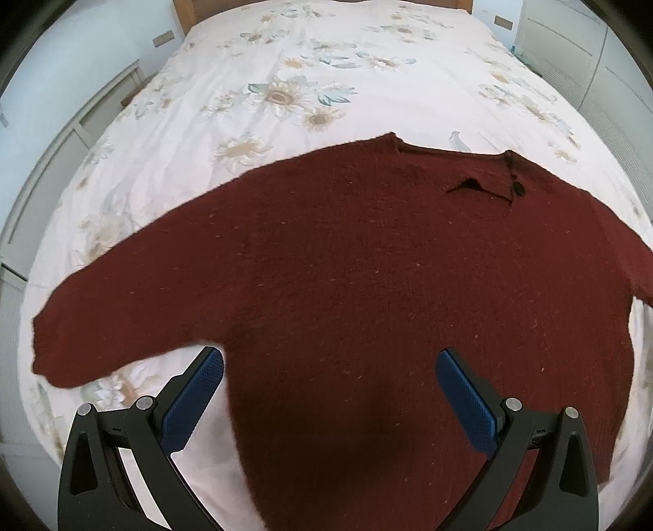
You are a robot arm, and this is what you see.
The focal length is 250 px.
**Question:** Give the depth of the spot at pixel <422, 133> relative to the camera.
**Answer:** 26.0 cm.

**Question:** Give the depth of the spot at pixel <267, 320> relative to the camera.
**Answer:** 18.1 cm.

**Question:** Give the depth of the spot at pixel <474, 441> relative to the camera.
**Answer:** 6.4 cm.

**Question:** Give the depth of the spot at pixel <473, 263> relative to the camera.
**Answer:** 18.8 cm.

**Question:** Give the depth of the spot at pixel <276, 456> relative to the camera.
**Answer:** 14.1 cm.

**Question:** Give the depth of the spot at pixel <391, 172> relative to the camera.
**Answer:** 22.7 cm.

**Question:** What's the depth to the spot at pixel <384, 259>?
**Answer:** 19.5 cm.

